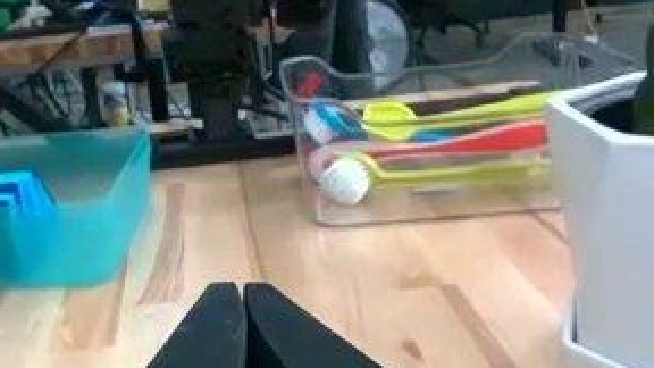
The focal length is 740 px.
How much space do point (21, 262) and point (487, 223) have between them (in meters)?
0.347

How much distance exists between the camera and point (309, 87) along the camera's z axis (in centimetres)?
67.9

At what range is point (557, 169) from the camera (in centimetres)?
39.3

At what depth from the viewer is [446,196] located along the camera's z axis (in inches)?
24.80

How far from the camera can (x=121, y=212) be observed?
1.766ft

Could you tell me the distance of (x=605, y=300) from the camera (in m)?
0.365

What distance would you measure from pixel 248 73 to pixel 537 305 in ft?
1.259

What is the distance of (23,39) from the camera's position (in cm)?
170.4

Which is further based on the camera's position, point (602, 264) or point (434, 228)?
point (434, 228)

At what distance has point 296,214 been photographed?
0.618m

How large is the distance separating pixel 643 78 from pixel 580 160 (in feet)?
0.177

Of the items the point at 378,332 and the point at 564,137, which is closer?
the point at 564,137

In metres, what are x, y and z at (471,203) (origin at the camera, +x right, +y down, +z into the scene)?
(0.110, 0.015, 0.617)

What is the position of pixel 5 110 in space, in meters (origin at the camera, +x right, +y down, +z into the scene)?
(-0.320, -0.075, 0.696)

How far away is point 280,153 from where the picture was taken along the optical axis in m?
0.769

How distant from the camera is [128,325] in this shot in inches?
18.07

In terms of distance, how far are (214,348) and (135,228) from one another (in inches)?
20.90

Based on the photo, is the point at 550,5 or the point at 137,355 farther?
the point at 550,5

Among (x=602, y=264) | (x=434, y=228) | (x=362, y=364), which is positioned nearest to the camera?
(x=362, y=364)

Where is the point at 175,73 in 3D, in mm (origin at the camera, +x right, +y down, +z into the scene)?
(-153, -111, 732)

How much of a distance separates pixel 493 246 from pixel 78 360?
297 millimetres

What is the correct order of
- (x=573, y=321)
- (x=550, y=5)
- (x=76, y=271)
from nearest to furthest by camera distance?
(x=573, y=321) < (x=76, y=271) < (x=550, y=5)

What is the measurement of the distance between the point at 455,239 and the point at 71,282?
28.0 centimetres
